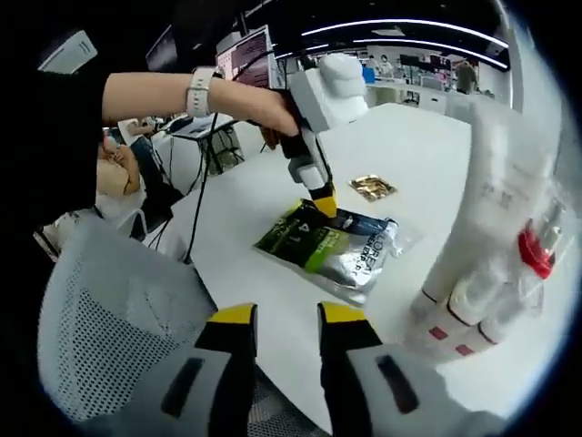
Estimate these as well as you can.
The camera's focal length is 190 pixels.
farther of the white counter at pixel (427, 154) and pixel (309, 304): white counter at pixel (427, 154)
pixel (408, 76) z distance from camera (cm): 294.3
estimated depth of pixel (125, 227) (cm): 80.3
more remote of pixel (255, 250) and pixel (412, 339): pixel (255, 250)
